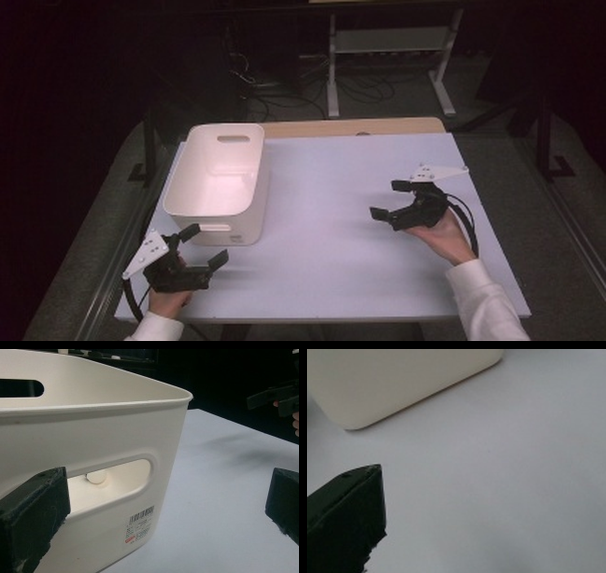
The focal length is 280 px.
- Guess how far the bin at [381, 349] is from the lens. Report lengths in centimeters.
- 29.1 cm
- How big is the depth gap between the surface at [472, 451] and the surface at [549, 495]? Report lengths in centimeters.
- 5.9 cm
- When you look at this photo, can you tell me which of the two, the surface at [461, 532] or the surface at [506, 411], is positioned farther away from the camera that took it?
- the surface at [506, 411]
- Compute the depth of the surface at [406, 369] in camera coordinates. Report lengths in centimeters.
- 31.4 cm
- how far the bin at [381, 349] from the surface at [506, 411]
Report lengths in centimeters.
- 14.3 cm
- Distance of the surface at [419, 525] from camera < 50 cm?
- yes
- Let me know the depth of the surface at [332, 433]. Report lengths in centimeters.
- 35.6 cm
